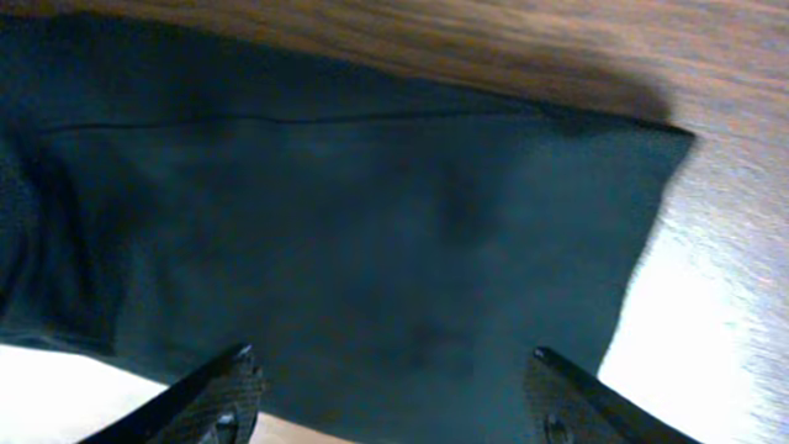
What direction, left or right, puts the gripper in line with the black cloth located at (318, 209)? Left.
How deep is the black cloth relative to the fingertips, in the gripper's pointing direction in cm? ~8.2 cm.
